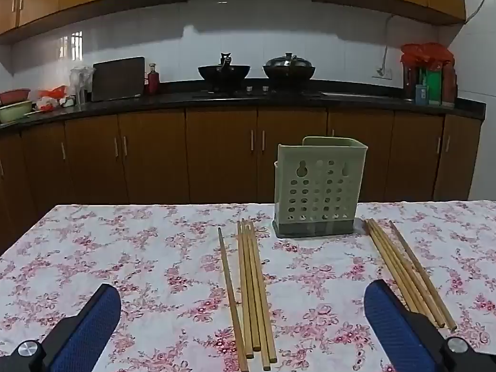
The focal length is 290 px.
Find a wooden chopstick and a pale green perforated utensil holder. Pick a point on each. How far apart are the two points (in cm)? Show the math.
Wooden chopstick: at (226, 270), depth ≈ 37.7 cm
Pale green perforated utensil holder: at (319, 173), depth ≈ 41.4 cm
Difference in the image plane ≈ 18.5 cm
Depth difference = 41.4 - 37.7 = 3.7 cm
Straight-line distance = sqrt(difference in the image plane^2 + depth difference^2) = sqrt(18.5^2 + 3.7^2) = 18.9 cm
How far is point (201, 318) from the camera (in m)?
0.297
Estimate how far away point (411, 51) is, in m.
1.742
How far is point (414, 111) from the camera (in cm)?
148.0
